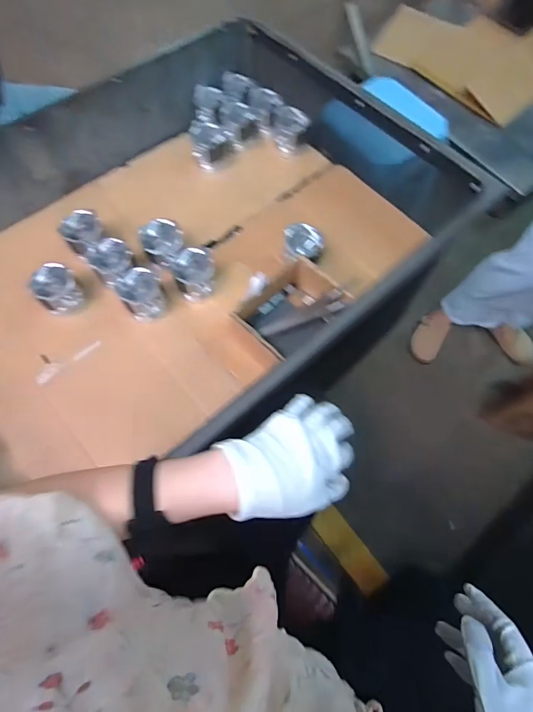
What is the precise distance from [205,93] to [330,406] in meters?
0.91

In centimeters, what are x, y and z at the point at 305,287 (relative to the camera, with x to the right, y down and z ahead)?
(8.1, -14.2, 82.0)

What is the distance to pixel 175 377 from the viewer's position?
0.79 meters

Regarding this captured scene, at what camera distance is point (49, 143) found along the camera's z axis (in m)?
0.81

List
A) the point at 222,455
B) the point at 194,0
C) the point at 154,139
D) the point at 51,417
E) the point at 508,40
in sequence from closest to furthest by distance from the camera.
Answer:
the point at 222,455 < the point at 51,417 < the point at 154,139 < the point at 508,40 < the point at 194,0

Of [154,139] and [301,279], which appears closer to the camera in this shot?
[301,279]

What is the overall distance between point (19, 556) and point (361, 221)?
0.95 meters

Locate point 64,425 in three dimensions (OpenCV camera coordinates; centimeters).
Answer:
(-37.0, 12.7, 72.1)

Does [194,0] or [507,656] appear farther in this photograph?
[194,0]

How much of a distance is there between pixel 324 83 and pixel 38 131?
2.041ft

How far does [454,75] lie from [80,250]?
1654 millimetres

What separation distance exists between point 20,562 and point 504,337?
4.674 feet

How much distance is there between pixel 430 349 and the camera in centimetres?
128.6

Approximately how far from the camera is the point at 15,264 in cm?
84.9

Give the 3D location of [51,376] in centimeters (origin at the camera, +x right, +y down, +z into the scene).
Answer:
(-41.5, 3.9, 75.6)

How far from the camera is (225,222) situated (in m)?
0.92

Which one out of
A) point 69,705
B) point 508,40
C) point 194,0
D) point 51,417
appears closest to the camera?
point 69,705

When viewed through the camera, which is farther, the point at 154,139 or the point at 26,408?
the point at 154,139

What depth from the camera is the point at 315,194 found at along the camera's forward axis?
968mm

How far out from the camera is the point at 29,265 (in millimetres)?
846

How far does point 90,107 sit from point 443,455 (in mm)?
1353

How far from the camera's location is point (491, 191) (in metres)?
0.73

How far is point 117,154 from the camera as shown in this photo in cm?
93.5
